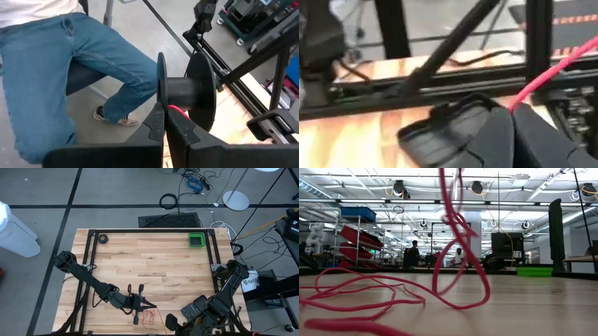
In this picture, how far from the camera is the surface at (314,161)? -> about 0.50 metres
Could you estimate how far the surface at (375,54) is from the camera? -> about 2.50 metres
Checking: how far is the surface at (580,39) from my camera right now? -> about 2.32 metres
Is the surface at (416,26) or the surface at (304,78) the nearer one? -> the surface at (304,78)
Measure the straight-line distance from the surface at (314,161) to the surface at (435,63). -> about 0.22 metres
Range to the surface at (435,63)? -> about 0.56 metres
quick q: the surface at (407,95) under 0.9 metres from the cam? Yes or no? -> yes
